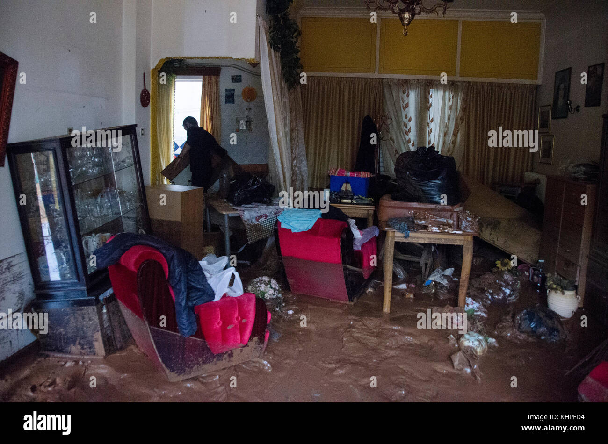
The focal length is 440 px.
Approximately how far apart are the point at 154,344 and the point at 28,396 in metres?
0.95

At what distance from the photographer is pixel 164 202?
14.6 feet

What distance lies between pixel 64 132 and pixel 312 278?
254cm

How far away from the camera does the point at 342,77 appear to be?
783 cm

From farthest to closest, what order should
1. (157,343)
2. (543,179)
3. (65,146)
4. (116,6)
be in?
(543,179), (116,6), (65,146), (157,343)

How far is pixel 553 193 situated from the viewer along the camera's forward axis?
511 cm

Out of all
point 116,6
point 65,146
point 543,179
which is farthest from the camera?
point 543,179

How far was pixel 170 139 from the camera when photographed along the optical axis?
8.53 meters

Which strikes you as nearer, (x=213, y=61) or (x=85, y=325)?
(x=85, y=325)

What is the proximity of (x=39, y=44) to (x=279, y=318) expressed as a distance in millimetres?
2927

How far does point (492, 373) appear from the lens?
3.27 metres

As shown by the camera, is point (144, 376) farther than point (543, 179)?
No

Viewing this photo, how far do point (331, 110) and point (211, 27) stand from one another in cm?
355

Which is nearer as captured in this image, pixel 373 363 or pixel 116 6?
pixel 373 363

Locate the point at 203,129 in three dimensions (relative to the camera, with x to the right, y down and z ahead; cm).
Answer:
(-136, -124, 598)

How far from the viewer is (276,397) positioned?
2.89 metres

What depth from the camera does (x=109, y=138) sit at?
4.00 m

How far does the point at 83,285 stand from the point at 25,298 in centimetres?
43

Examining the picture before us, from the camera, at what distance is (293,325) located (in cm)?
400

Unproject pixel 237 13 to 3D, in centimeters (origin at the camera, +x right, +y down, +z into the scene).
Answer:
(-69, -215, 457)

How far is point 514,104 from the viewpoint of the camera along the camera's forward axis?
7586mm

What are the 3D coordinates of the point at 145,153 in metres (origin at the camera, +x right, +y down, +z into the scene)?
(-1.71, -0.74, 4.78)
